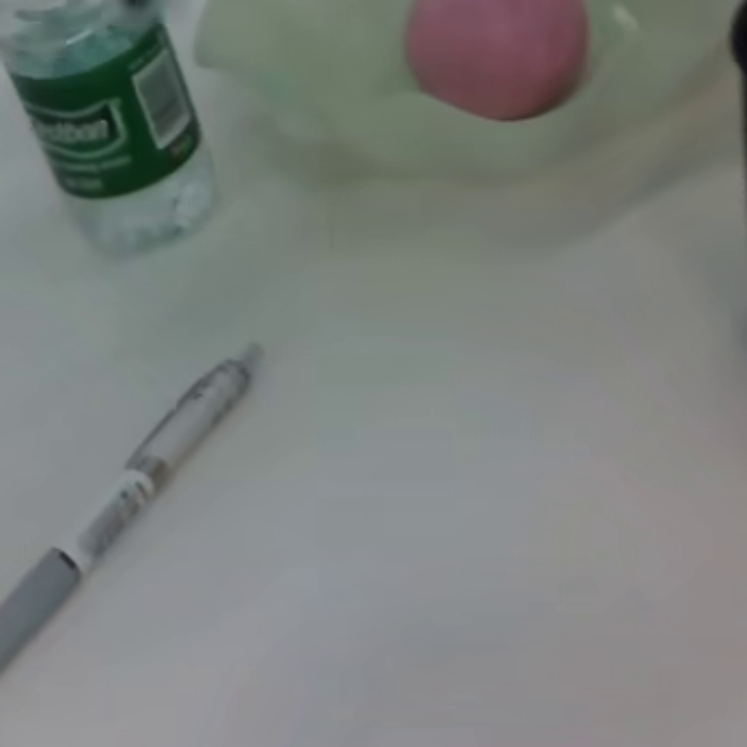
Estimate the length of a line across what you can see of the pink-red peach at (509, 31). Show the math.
Actual size ≈ 6.4 cm
Edges: (405, 31), (588, 31)
Apparent size = 588 - 405 = 183 px
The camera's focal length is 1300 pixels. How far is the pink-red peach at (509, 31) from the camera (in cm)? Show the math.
Depth = focal length · actual size / apparent size = 1300 · 6.4 / 183 = 45.5 cm
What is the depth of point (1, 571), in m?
0.386
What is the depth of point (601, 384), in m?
0.376
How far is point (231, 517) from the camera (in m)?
0.377
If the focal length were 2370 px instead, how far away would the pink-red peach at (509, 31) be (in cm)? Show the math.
Depth = focal length · actual size / apparent size = 2370 · 6.4 / 183 = 82.9 cm
